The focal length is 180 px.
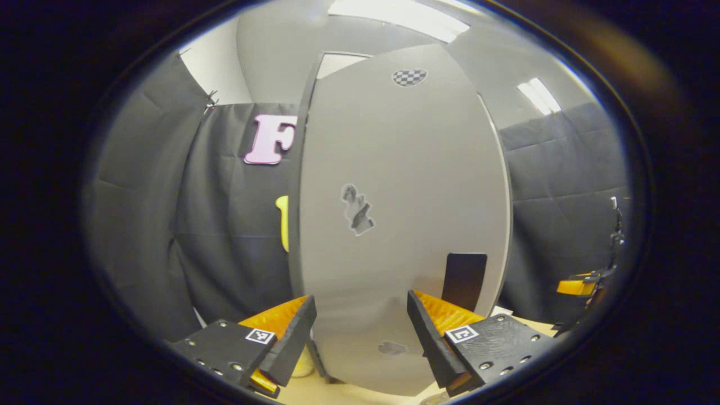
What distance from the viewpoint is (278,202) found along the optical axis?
29.83 inches

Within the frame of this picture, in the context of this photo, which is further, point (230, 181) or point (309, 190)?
point (230, 181)

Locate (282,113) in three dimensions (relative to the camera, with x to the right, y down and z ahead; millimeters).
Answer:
(-452, -606, 844)

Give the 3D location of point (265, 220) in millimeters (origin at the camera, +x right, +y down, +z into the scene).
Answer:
(-419, 74, 714)

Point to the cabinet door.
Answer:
(393, 213)

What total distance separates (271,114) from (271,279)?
3.236 ft

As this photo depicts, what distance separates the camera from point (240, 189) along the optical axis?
0.69m

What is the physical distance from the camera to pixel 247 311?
1.858ft

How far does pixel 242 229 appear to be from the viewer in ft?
2.16

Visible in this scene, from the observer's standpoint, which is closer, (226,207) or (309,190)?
(309,190)

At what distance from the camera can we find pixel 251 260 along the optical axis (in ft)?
2.11

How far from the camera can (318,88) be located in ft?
0.92

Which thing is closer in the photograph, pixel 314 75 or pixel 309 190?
pixel 309 190

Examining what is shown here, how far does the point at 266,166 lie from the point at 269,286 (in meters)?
0.63

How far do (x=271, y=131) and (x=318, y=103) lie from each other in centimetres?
69.7

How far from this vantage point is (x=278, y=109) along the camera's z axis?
2.749 ft

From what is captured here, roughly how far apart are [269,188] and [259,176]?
0.08 meters

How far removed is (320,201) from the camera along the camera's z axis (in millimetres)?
239

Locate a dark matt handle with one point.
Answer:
(463, 280)
